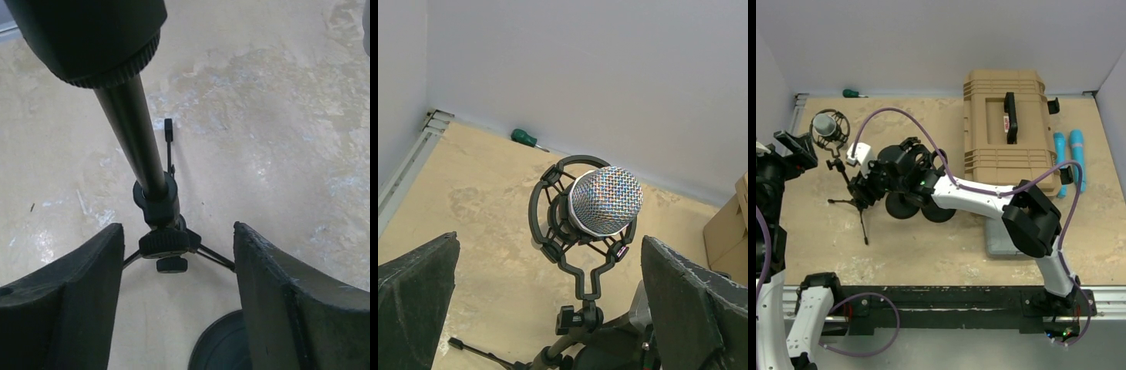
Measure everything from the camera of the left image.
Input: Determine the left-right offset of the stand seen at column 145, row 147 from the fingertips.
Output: Left: 0.3 in
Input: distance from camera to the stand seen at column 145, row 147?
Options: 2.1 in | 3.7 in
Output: 3.7 in
